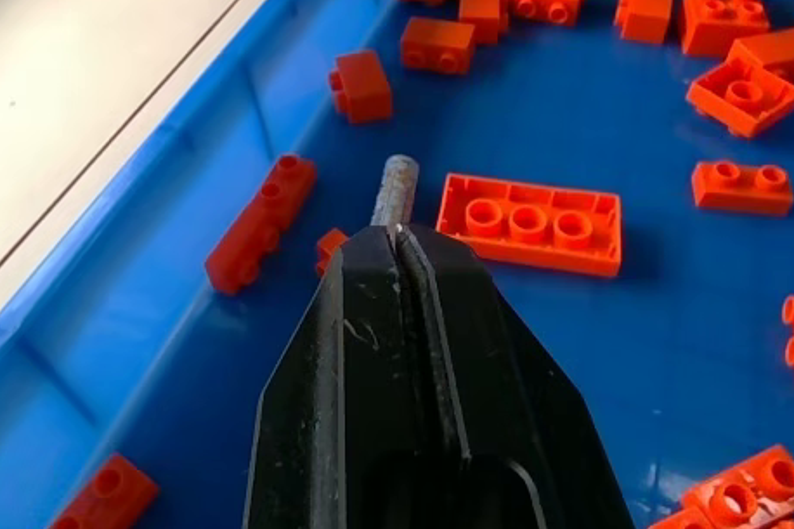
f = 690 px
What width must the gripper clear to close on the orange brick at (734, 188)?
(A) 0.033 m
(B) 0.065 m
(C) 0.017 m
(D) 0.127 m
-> C
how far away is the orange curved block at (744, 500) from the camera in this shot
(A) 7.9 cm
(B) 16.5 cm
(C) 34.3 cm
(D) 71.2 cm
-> B
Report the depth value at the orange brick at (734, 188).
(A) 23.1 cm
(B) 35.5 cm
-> A
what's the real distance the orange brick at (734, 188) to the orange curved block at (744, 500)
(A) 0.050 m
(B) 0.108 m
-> B
